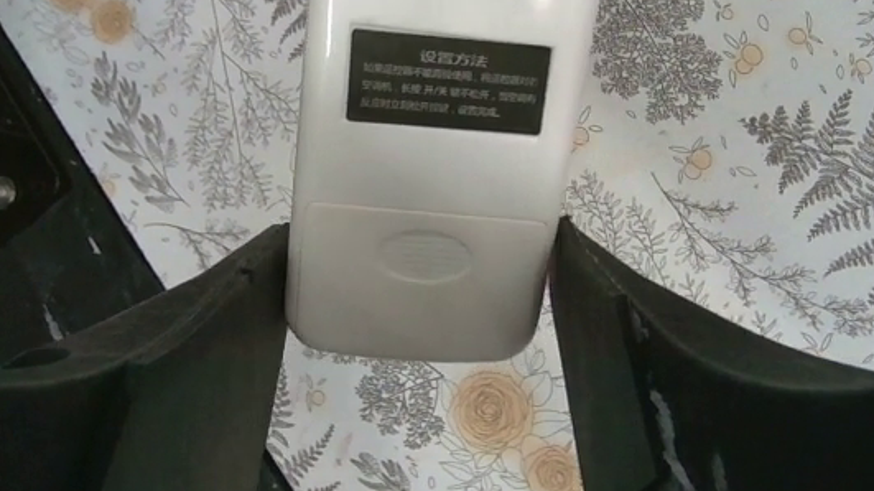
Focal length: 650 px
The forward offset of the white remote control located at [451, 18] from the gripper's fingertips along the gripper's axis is 11 mm.
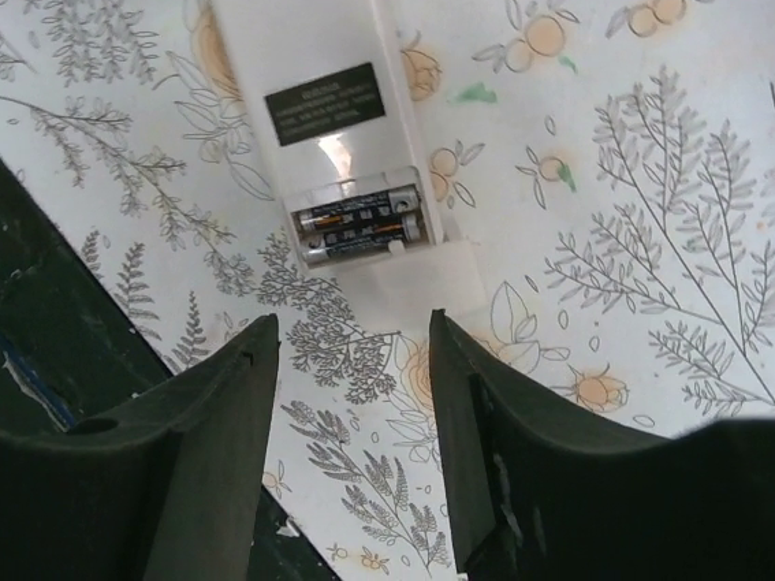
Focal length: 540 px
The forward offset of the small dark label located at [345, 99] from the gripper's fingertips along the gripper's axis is 67 mm.
